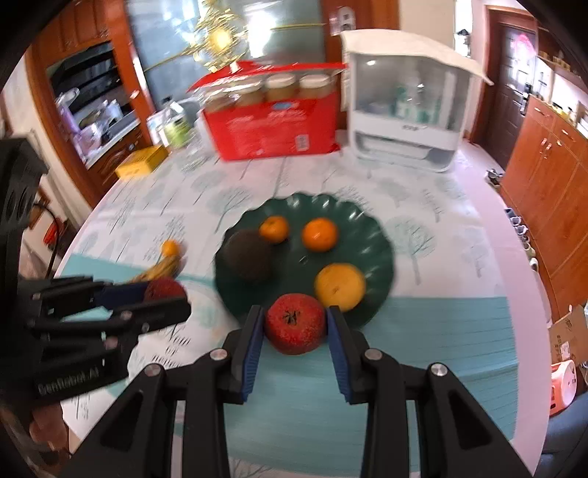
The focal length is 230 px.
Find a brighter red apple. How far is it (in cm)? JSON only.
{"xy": [296, 324], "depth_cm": 10.7}
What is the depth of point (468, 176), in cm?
40.9
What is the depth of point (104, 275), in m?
0.338
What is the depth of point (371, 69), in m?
0.298
